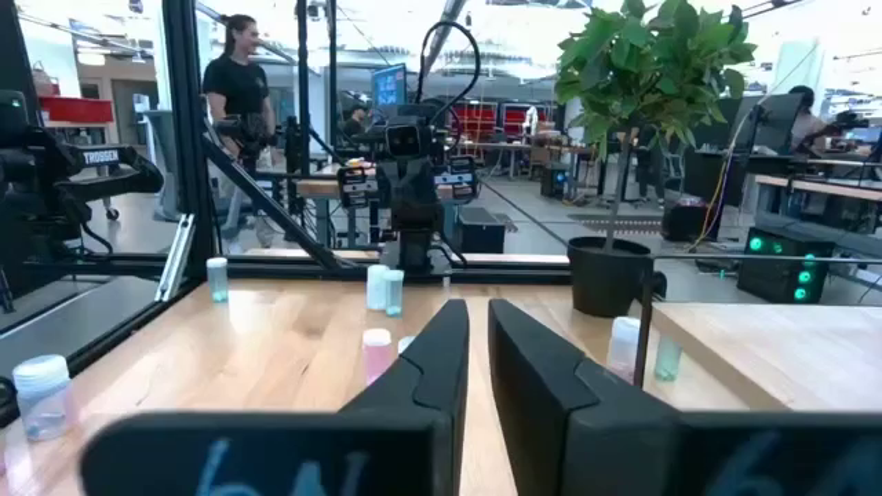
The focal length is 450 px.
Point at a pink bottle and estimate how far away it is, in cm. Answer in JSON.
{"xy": [378, 352], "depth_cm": 43.0}
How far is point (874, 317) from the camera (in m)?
0.296
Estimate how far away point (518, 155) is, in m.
5.444
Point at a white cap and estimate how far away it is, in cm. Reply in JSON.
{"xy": [42, 372], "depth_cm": 35.5}
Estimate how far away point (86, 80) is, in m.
4.442
